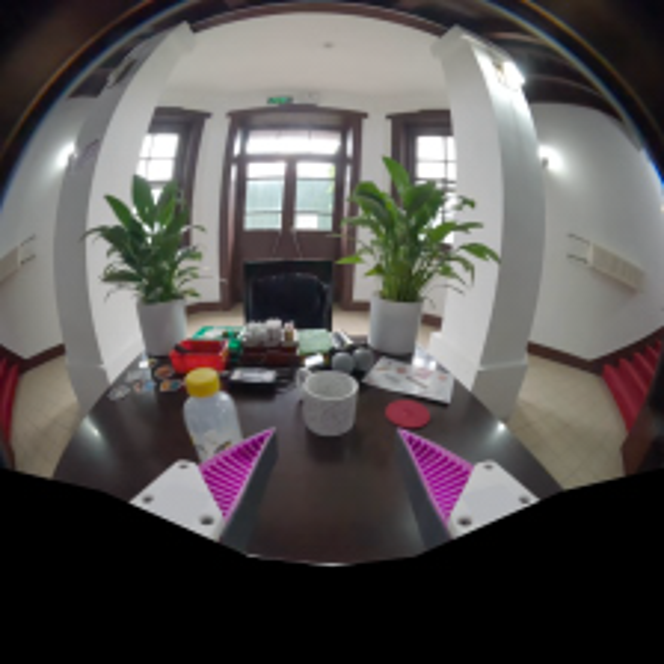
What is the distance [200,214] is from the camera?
3.04m

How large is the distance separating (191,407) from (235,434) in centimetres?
6.7

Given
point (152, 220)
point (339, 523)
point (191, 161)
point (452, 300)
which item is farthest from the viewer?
point (191, 161)

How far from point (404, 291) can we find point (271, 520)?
0.65 m

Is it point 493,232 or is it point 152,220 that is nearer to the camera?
point 152,220

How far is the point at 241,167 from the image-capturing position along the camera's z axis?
3.20 metres

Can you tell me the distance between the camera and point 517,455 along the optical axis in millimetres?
333

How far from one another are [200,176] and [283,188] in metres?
1.30

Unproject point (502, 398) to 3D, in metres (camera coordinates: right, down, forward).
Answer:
(1.044, 0.417, 1.309)

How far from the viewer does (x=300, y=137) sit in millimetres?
3175

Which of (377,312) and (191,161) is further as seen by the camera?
(191,161)

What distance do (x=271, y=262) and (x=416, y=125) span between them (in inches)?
142.11

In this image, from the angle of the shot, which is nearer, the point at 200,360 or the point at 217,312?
the point at 200,360

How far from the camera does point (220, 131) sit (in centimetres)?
262.1

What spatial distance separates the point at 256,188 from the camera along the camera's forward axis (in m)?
3.41

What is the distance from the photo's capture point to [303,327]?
1.14 m

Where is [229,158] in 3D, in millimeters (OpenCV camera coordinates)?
(-1445, -2414, 2818)

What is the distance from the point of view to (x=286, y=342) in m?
0.67

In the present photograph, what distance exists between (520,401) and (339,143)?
13.536 ft

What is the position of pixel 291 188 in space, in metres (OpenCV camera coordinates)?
(-0.621, -2.166, 3.486)

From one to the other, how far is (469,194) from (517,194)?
0.29 meters

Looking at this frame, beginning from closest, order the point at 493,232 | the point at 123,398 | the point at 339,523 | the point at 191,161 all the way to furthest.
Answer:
the point at 339,523 < the point at 123,398 < the point at 493,232 < the point at 191,161

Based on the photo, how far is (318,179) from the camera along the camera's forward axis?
349.3 cm
